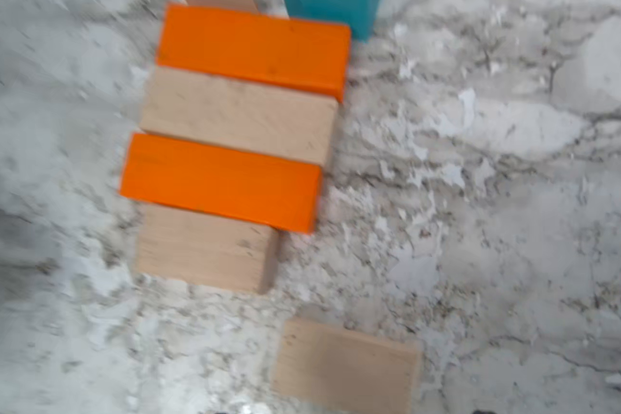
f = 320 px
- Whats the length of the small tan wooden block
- approximately 5.9 cm
